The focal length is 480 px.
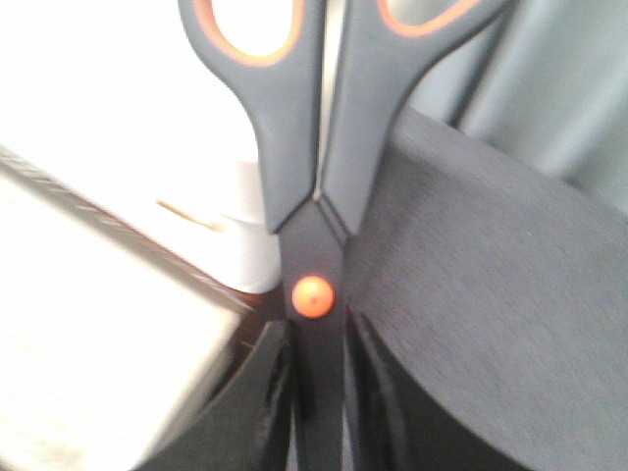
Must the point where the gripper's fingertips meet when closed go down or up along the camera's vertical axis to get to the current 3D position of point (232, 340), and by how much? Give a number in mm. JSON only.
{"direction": "down", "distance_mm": 37}

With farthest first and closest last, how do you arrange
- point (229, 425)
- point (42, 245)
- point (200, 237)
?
point (42, 245)
point (200, 237)
point (229, 425)

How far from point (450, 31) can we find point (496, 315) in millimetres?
320

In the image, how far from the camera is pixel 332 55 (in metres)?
0.107

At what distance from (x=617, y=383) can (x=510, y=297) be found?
0.315 feet

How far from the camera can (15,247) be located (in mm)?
332

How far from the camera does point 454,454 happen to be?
0.062 m

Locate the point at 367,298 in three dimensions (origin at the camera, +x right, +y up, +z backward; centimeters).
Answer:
(4.3, -5.7, -37.1)

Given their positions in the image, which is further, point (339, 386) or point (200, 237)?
point (200, 237)

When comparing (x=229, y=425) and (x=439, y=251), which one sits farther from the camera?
(x=439, y=251)

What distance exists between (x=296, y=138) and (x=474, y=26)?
0.043 metres

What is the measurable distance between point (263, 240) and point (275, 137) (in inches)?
5.39

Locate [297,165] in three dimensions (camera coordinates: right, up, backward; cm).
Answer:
(-0.3, 1.3, -11.1)

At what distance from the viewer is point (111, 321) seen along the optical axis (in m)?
0.316

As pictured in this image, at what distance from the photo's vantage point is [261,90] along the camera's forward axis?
4.09 inches

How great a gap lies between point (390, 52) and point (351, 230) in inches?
1.56

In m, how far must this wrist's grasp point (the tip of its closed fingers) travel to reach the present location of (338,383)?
0.008

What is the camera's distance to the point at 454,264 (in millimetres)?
394

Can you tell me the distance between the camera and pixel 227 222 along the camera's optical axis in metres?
0.242

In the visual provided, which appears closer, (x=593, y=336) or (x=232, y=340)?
(x=232, y=340)

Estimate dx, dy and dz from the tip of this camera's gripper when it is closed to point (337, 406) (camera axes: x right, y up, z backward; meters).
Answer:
(0.003, -0.013, -0.003)

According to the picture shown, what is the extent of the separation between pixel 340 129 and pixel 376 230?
29.9 centimetres

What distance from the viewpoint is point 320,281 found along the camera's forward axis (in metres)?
0.115

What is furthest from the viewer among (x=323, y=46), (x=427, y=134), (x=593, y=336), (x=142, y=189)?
(x=427, y=134)

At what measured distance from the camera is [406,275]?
15.12 inches

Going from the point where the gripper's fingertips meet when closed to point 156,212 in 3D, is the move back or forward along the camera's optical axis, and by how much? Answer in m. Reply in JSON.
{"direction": "forward", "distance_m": 0.148}

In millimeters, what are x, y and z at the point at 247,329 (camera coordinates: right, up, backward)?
(-35, -59, -270)
